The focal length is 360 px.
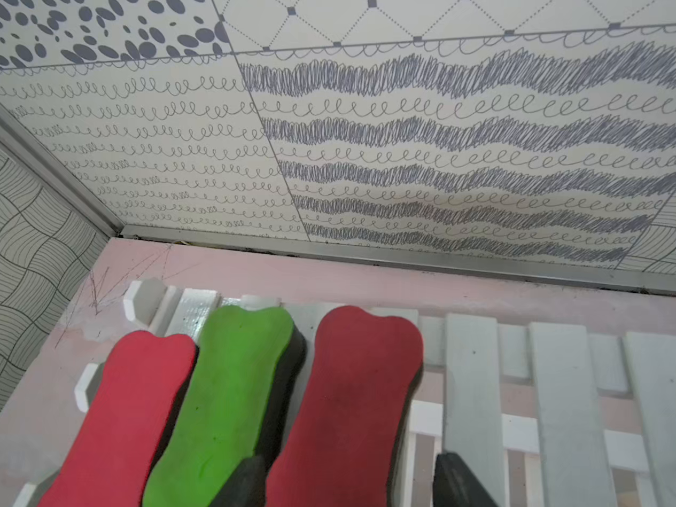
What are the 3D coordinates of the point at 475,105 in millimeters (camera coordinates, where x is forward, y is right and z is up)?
(325, 123, 123)

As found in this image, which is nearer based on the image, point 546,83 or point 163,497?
point 163,497

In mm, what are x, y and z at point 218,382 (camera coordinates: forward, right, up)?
(125, -42, -42)

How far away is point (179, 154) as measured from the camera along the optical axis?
19.02 inches

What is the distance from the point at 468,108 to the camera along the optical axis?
0.33 m

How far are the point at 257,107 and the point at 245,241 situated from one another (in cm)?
24.5

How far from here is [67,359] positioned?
1.688 feet

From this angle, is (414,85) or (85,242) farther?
(85,242)

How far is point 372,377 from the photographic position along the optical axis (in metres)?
0.12

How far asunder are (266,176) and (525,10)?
31.5 cm

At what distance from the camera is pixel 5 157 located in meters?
0.53

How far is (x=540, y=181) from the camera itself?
1.213 feet

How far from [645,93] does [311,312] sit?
316 millimetres

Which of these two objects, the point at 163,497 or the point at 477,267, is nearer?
the point at 163,497

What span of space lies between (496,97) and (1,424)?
699mm

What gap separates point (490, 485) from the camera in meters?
0.11

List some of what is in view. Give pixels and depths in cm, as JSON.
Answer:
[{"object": "red eraser", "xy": [108, 456], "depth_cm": 11.9}, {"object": "green eraser", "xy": [225, 410], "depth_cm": 11.9}]

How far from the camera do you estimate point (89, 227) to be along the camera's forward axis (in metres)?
0.66
